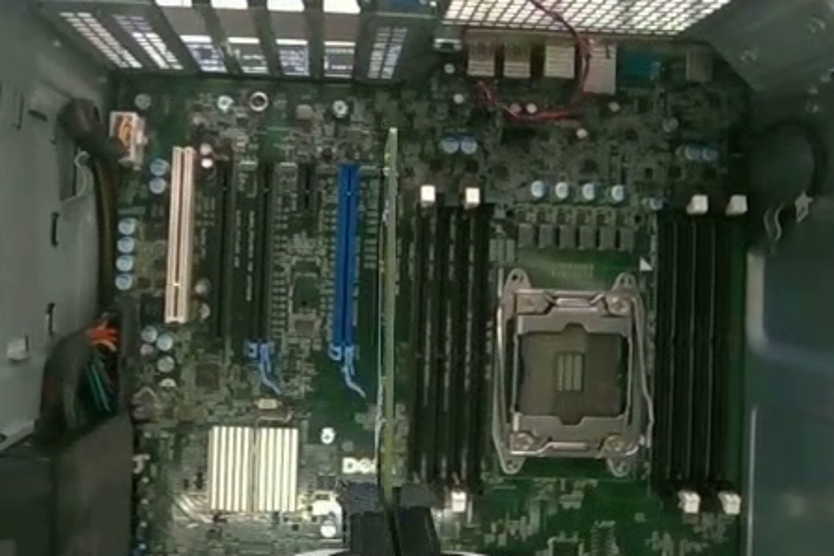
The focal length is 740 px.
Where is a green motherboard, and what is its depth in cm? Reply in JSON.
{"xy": [327, 239], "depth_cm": 37.3}
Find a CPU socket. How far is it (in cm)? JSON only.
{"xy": [571, 389], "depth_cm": 37.1}
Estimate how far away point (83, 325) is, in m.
0.345
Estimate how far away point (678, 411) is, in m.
0.372
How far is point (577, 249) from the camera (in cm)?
37.5
